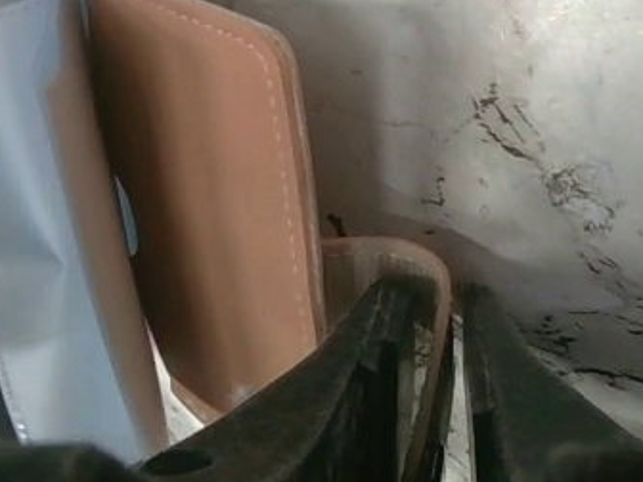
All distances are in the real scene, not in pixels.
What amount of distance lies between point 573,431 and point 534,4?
64mm

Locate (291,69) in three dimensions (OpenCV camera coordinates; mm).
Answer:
(-4, -25, 123)

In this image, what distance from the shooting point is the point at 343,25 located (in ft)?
0.458

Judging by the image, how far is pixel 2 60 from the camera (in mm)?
139

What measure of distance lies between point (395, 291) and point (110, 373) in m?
0.058

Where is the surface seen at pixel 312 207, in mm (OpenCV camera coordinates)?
(-1, -5, 132)

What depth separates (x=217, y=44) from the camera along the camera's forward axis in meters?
0.128

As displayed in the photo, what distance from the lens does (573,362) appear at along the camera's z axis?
0.142 meters

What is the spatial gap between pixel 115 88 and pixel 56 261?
0.106 ft

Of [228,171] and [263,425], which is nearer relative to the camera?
[263,425]

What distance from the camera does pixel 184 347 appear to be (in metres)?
0.179

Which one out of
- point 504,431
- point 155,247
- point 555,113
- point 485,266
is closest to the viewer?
point 504,431

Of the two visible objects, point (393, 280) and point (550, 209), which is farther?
point (393, 280)

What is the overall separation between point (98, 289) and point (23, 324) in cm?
1.6

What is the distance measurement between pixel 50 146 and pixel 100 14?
0.082 feet

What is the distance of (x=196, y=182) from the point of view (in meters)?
0.149

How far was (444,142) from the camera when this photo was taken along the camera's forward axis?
0.137 m

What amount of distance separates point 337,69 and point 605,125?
0.050 meters

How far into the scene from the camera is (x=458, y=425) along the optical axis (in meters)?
0.169

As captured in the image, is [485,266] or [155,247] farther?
[155,247]

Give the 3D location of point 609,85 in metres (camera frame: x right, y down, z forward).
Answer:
(0.041, -0.022, 0.113)

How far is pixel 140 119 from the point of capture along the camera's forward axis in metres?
0.155

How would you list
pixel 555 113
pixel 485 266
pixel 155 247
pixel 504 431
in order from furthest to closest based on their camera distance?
pixel 155 247 → pixel 485 266 → pixel 555 113 → pixel 504 431
